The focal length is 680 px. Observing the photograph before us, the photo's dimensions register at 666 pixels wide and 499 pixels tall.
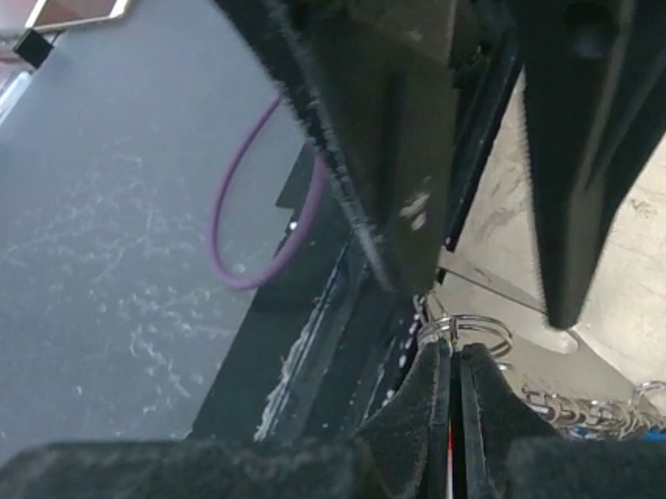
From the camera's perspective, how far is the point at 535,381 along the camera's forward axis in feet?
0.984

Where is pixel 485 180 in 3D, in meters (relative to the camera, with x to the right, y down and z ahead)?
(0.086, -0.039, 0.372)

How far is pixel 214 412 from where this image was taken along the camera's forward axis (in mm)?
390

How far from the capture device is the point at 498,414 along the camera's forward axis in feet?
0.309

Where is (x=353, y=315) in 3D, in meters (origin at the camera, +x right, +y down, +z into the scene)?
(0.012, 0.035, 0.373)

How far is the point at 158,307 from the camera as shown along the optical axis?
1.490ft

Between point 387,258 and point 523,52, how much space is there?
7.1 cm

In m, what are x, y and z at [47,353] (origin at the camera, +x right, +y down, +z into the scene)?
(-0.182, 0.067, 0.489)

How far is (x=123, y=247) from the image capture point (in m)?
0.502

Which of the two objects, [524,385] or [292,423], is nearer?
[524,385]

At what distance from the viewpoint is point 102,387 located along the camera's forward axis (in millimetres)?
446

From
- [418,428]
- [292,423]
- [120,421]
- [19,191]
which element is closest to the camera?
[418,428]

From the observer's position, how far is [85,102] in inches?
24.85

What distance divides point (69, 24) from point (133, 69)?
0.466 ft

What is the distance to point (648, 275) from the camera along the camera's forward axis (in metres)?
0.296

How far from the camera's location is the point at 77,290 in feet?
1.661

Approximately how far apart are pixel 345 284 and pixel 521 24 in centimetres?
29.7

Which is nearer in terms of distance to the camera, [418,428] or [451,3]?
[418,428]

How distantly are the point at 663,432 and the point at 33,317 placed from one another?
42.4 centimetres

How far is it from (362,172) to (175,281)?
0.333 m

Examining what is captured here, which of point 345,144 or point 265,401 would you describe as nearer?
point 345,144

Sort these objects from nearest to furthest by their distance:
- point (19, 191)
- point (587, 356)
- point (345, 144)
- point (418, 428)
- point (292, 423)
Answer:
point (418, 428), point (345, 144), point (587, 356), point (292, 423), point (19, 191)

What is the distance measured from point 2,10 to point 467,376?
275.2 centimetres
